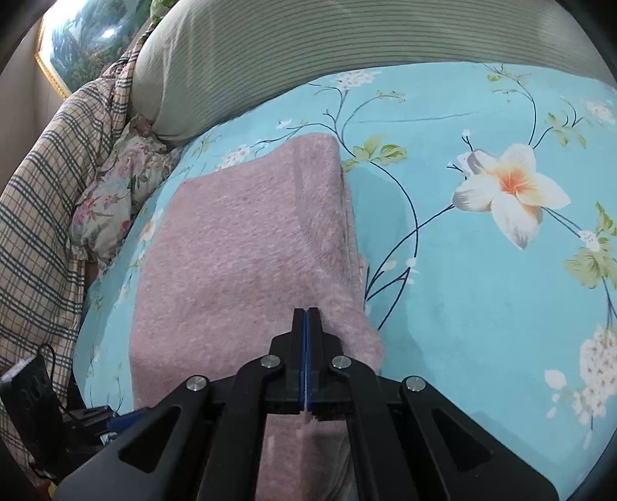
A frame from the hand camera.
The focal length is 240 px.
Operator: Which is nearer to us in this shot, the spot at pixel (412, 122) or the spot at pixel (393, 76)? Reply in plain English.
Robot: The spot at pixel (412, 122) is the nearer one.
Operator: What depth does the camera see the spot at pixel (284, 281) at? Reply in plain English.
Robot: Somewhere near 131 mm.
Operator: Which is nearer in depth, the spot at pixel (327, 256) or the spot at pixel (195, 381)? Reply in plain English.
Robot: Closer: the spot at pixel (195, 381)
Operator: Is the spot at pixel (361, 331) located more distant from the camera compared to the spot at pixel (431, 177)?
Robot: no
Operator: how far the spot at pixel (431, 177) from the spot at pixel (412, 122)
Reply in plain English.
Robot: Best guess: 85 mm.
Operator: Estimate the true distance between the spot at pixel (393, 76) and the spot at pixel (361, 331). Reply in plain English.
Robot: About 350 mm.
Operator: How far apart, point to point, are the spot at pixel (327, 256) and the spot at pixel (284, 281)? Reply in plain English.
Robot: Around 28 mm, point to point.
